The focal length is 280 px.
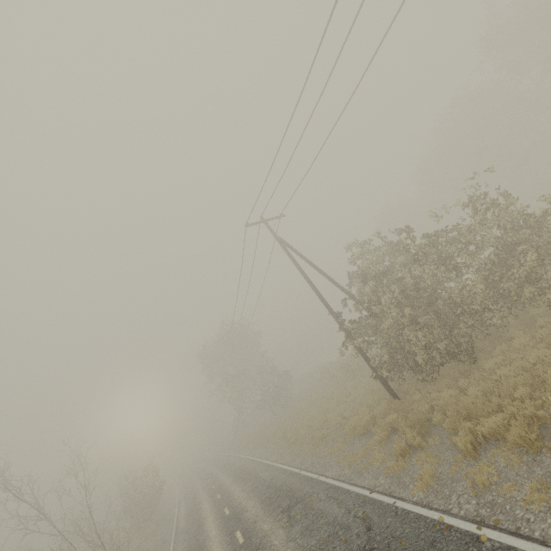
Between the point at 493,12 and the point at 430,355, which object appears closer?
the point at 430,355

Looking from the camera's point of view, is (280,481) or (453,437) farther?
(280,481)

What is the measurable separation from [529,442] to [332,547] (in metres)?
5.44

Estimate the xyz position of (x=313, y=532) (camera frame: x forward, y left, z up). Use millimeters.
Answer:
(8328, -1158, -7769)

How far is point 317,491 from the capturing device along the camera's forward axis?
10594mm

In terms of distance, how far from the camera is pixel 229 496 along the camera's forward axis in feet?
58.9

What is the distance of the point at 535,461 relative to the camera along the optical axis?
572 cm

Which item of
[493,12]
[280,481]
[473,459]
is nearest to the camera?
[473,459]

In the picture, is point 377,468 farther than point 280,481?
No

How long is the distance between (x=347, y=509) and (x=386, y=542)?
236cm

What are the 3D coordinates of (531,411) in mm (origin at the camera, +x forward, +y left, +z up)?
(6602, -6137, -3249)

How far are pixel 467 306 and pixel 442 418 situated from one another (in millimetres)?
4913

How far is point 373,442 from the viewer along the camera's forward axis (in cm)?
1114

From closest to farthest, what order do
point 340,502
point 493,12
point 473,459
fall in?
point 473,459
point 340,502
point 493,12

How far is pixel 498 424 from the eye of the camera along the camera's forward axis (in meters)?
6.93

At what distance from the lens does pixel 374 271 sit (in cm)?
1448

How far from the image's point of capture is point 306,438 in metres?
17.4

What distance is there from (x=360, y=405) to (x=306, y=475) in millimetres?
5438

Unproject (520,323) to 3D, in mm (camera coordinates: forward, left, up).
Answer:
(10797, -9599, -1873)

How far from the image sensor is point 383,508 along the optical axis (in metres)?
7.30
